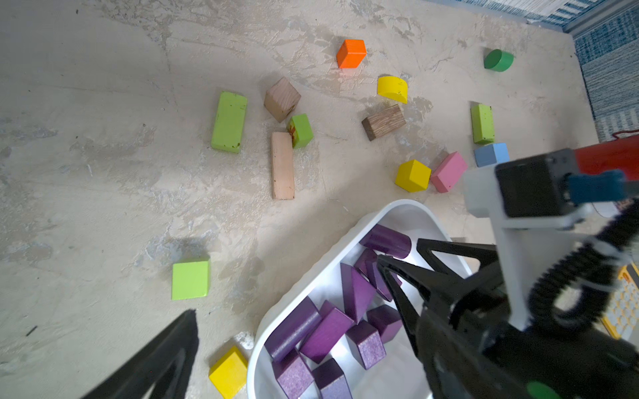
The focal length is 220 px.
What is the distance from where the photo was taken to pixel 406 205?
239 mm

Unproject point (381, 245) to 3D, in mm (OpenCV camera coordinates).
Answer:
(86, 58, 265)

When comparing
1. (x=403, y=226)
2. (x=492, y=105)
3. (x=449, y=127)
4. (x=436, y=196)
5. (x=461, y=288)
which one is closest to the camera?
(x=461, y=288)

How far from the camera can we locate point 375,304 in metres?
0.280

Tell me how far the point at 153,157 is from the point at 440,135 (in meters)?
0.390

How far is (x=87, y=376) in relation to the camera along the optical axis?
0.634 ft

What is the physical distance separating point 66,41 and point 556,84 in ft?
2.650

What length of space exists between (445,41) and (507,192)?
0.375 m

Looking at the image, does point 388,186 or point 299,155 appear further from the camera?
point 388,186

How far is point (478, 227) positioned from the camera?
1.144 feet

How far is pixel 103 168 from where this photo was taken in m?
0.217

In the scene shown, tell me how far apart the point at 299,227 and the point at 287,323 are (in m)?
0.094

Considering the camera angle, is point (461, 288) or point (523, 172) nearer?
point (523, 172)

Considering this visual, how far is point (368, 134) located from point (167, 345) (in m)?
0.295

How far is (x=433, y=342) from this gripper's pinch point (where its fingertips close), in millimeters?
48

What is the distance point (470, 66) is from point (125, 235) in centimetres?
55.5

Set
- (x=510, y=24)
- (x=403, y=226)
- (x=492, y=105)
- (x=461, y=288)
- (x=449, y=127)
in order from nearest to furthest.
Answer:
(x=461, y=288) → (x=403, y=226) → (x=449, y=127) → (x=492, y=105) → (x=510, y=24)

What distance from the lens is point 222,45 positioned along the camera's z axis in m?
0.268

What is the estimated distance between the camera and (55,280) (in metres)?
0.196

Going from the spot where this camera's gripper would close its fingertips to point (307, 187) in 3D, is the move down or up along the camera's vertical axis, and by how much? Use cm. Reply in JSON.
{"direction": "up", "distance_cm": 5.7}

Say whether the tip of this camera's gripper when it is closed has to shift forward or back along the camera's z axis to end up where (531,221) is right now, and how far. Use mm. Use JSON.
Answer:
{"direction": "forward", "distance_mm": 25}

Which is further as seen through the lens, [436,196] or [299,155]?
[436,196]

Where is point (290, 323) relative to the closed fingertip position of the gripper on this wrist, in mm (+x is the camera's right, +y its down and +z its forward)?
(-18, 71, 127)

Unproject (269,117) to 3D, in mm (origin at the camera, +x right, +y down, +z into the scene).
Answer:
(-48, -86, 273)

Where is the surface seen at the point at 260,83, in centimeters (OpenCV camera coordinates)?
(-6.0, -12.6, 27.5)

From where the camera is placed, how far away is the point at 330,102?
301 mm

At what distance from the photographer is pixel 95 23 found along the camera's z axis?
0.763 ft
